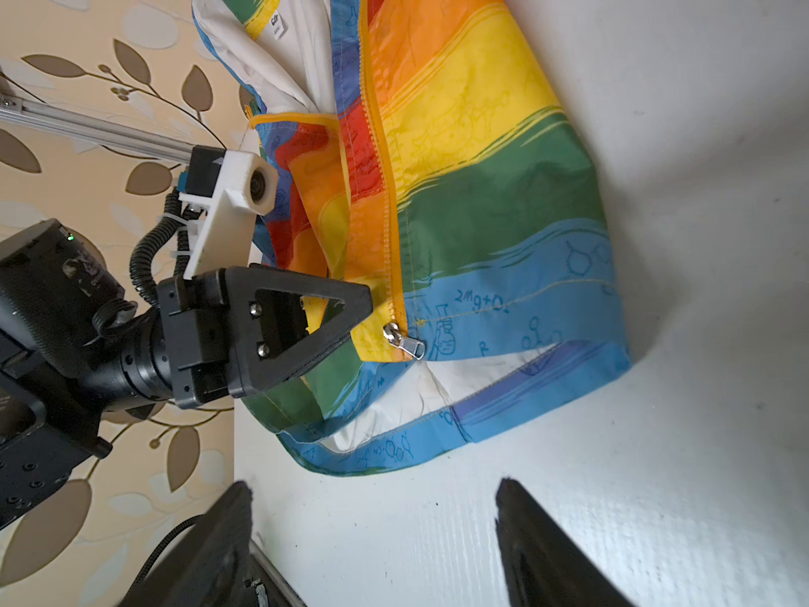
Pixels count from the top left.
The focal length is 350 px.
Question: Which of the gripper's sides, right or left, faces away from the adjoining blue hem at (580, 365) from the wrist camera's view?
Answer: Left

Question: Which side edge, left or right, would the adjoining blue hem leave the frame through if it took the longest horizontal path out?
Answer: Left

